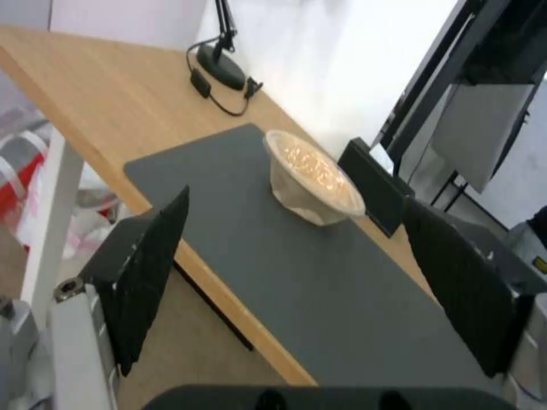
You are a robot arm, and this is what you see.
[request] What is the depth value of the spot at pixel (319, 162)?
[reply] Roughly 560mm
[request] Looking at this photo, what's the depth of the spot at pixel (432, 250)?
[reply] Roughly 103mm
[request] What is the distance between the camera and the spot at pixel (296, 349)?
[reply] Roughly 326mm
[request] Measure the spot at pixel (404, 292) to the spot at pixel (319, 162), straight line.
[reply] Roughly 267mm
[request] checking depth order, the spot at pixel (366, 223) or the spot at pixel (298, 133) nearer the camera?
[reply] The spot at pixel (366, 223)
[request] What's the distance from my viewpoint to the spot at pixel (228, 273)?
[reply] Roughly 343mm
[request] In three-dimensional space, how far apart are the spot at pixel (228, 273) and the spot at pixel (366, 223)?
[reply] Roughly 453mm
